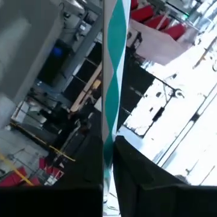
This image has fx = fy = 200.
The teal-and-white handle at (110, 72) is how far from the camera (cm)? Around 8.7 cm.
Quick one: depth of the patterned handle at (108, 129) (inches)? Around 3.7 in.
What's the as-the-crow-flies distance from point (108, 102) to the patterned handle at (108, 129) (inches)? Around 0.5 in.
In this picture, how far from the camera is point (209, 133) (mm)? Around 3417 mm.
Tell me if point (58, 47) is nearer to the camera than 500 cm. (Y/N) Y.
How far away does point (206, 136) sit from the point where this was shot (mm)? Around 3412 mm.
